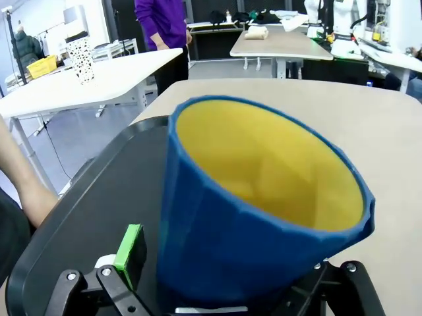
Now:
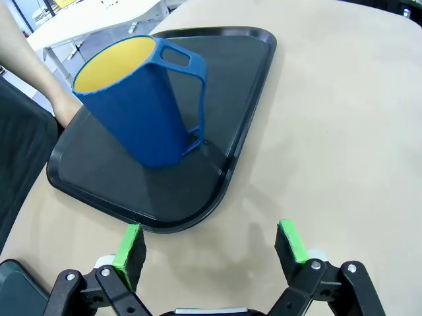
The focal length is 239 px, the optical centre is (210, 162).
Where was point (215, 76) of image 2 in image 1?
hidden
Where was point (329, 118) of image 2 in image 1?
[389, 226]
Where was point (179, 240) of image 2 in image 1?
out of view
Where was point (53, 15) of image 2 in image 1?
[25, 83]
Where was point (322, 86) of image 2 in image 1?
[368, 187]
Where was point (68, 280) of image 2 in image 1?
on the gripper
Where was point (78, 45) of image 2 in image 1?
[46, 122]
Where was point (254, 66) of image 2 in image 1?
hidden
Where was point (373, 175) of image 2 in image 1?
out of view
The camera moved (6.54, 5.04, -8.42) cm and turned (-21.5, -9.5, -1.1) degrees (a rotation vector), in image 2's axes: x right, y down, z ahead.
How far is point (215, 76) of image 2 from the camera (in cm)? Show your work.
In image 1: hidden, so can't triangulate
Estimated depth ≈ 31.2 cm
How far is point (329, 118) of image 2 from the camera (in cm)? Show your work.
In image 1: (389, 226)
Lens distortion: too large to triangulate
Estimated depth ≈ 24.0 cm
